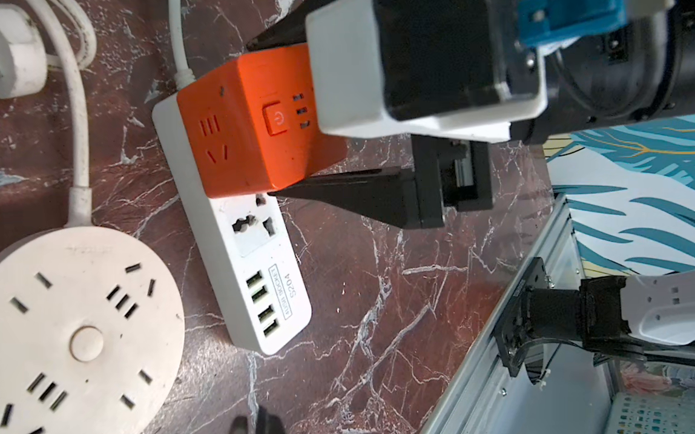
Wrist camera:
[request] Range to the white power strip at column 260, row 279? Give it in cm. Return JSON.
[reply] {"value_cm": 24.5}
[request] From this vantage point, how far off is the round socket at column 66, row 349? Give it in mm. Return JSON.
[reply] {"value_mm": 156}
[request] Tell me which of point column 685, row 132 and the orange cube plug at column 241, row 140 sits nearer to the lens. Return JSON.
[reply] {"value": "orange cube plug at column 241, row 140"}
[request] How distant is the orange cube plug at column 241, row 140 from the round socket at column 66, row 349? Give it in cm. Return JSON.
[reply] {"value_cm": 11.7}
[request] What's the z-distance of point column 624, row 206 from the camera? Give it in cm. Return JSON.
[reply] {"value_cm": 86.2}
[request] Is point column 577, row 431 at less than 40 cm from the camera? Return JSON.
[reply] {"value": false}
